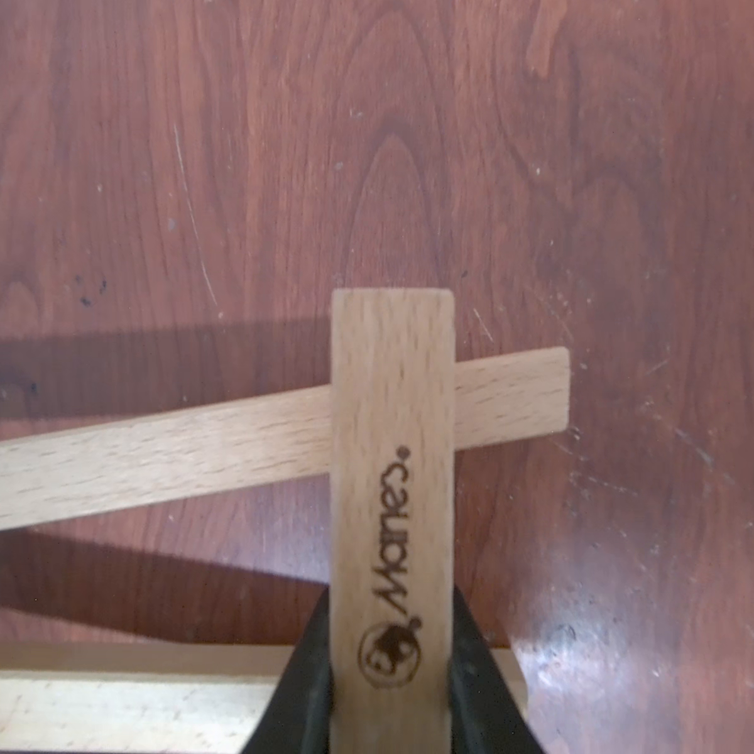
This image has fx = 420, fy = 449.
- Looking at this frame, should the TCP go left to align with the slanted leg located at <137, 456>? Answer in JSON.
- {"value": true}
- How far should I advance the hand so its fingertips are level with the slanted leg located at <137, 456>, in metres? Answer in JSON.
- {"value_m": 0.016}
